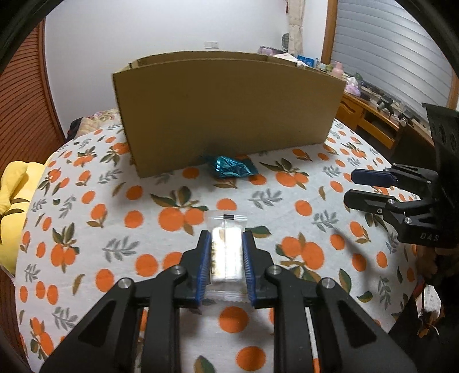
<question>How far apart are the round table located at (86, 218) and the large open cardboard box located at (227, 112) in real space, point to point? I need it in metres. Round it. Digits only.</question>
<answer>0.19</answer>
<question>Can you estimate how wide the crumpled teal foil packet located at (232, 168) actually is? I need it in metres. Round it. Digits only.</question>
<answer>0.02</answer>
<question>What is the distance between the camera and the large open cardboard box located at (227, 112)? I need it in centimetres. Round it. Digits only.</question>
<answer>17</answer>
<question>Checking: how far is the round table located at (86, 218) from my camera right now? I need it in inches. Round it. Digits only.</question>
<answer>6</answer>
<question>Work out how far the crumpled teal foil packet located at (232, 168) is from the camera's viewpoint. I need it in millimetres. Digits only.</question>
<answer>188</answer>
